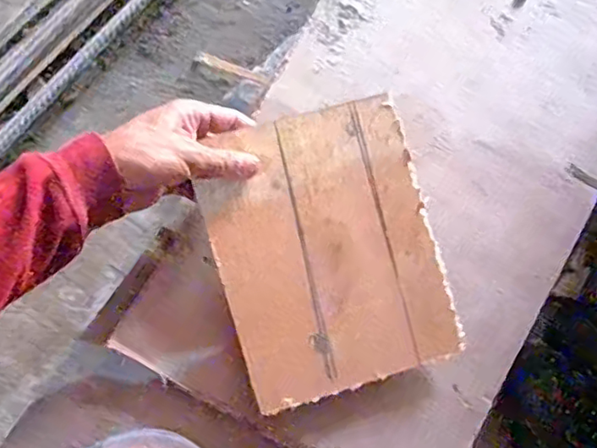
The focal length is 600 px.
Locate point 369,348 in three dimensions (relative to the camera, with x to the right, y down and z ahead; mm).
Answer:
(57, 101, 486)

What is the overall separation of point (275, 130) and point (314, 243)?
0.10 metres

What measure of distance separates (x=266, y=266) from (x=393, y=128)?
15.2cm

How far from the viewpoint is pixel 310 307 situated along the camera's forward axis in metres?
0.48

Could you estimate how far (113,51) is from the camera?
726 millimetres

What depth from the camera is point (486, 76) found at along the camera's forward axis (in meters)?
0.57

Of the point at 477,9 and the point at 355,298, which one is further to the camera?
the point at 477,9

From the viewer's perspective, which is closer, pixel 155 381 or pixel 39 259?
pixel 39 259

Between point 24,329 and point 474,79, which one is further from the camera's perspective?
point 24,329

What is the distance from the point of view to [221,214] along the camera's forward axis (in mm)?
471

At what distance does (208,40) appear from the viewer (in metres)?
0.75

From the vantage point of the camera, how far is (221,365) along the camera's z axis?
0.49 meters

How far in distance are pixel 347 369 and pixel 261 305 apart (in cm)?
8.7

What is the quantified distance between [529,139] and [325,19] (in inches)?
8.68

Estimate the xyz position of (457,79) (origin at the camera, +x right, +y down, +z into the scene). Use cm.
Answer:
(15.0, -13.6, 56.4)

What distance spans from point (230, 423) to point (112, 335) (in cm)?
12.1

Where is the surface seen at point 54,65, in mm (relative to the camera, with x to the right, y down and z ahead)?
(-289, -188, 709)

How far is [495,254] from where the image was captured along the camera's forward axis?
54.5 cm

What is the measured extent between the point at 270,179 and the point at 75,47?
0.39 meters

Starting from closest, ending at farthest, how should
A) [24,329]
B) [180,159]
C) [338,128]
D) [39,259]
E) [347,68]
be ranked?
[39,259] < [180,159] < [338,128] < [347,68] < [24,329]

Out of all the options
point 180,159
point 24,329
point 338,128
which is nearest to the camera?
point 180,159

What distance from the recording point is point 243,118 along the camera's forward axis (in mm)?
473

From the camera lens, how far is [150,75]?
2.418 ft
